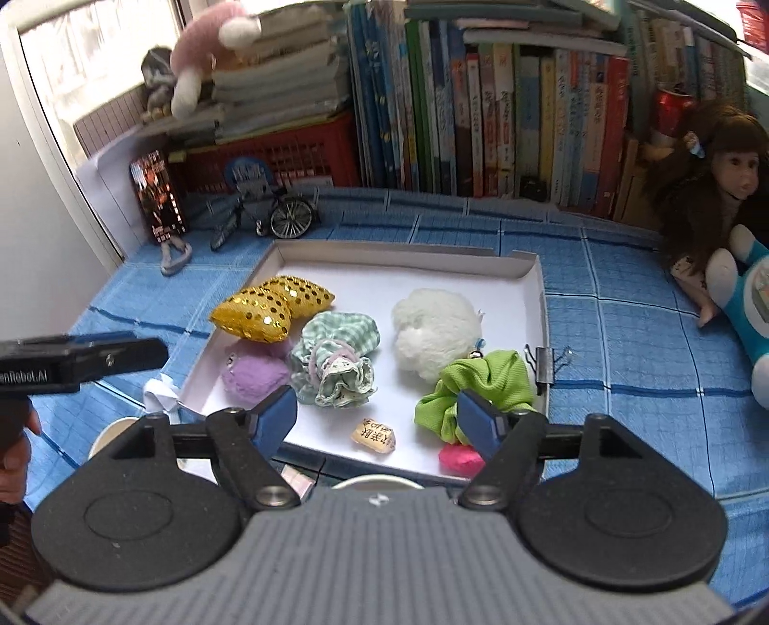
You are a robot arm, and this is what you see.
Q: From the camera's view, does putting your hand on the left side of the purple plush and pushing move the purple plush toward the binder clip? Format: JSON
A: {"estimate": "yes"}
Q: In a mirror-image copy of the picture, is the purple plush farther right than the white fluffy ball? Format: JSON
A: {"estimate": "yes"}
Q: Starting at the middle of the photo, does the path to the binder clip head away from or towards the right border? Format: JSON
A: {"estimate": "towards"}
